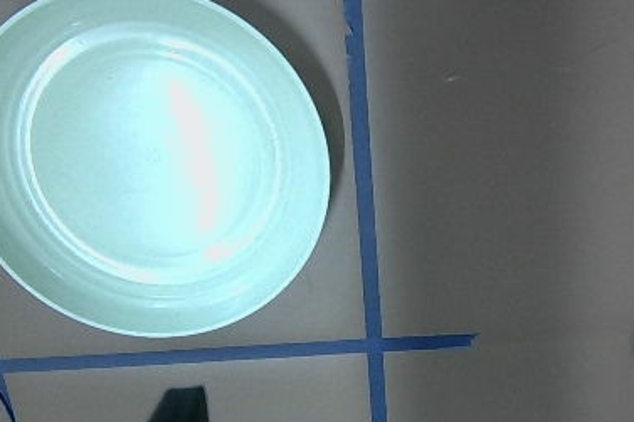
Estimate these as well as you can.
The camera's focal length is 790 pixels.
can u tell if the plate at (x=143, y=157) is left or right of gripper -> Going by the photo, left.
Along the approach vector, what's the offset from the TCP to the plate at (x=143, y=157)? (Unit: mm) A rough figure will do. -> 277mm along the approach axis.
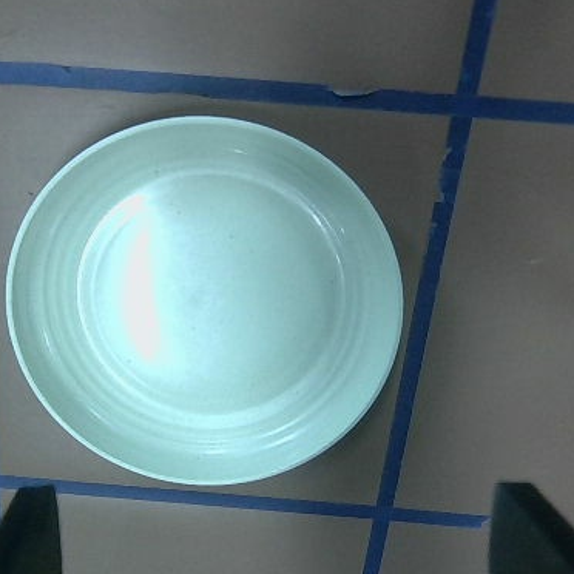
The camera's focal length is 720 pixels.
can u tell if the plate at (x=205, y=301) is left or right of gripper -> Going by the photo, left.
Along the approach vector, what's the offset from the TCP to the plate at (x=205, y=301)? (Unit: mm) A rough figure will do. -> 222mm along the approach axis.
